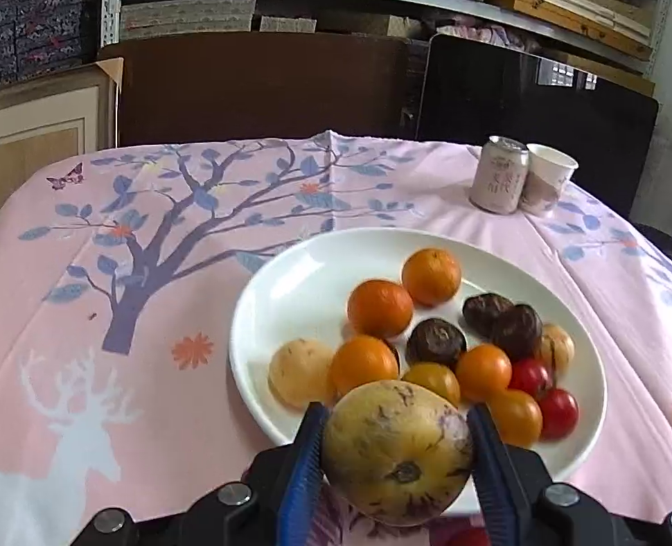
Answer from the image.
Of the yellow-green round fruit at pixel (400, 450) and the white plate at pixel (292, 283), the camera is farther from the white plate.
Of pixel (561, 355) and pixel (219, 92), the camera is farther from pixel (219, 92).
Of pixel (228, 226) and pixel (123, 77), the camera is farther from pixel (123, 77).
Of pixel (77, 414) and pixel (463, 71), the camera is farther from pixel (463, 71).
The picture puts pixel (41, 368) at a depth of 0.250 metres.
